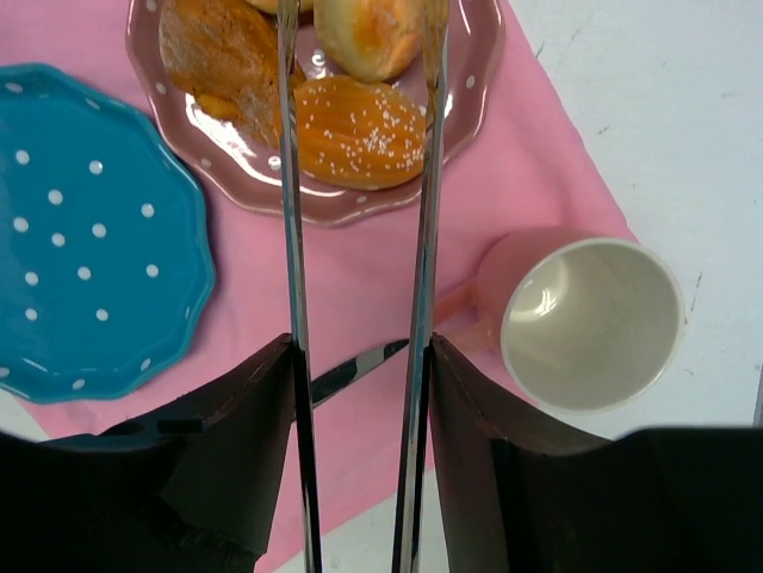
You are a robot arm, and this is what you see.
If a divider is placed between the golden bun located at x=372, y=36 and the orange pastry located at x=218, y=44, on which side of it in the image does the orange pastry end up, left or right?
Left

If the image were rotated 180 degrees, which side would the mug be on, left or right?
Left

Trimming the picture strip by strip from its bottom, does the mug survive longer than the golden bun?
No

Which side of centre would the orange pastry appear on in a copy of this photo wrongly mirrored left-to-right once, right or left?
Right

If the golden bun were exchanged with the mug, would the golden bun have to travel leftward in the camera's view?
No

